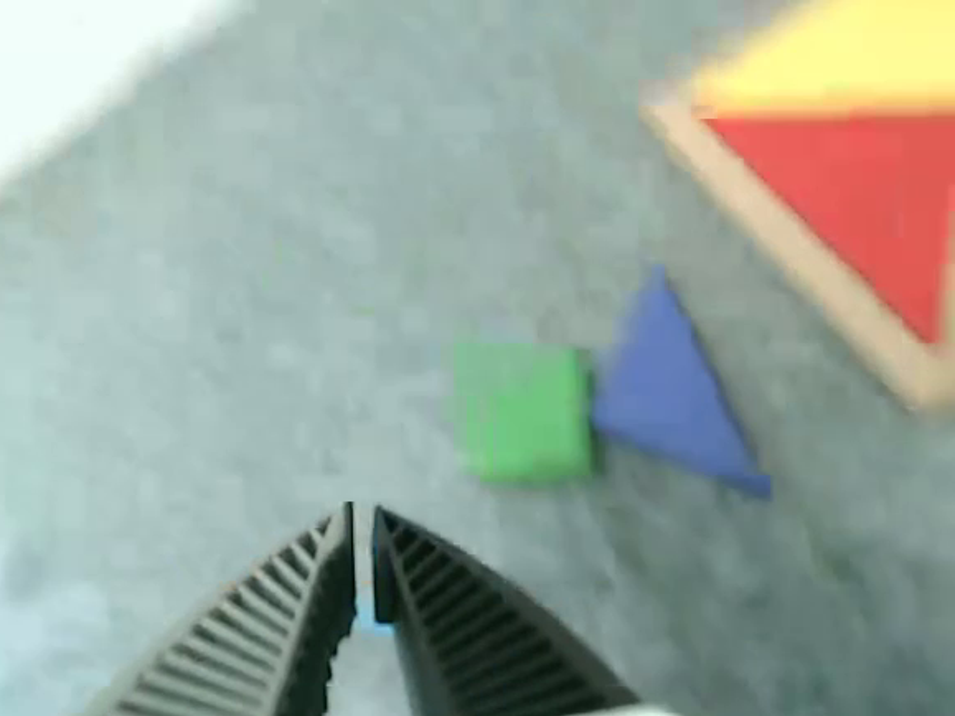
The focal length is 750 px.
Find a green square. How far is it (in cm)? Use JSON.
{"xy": [522, 413], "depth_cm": 21.0}
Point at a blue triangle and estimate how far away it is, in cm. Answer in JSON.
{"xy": [668, 396], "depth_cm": 19.5}
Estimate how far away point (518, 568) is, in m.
0.199
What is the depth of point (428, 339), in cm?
24.2
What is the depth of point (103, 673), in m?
0.238
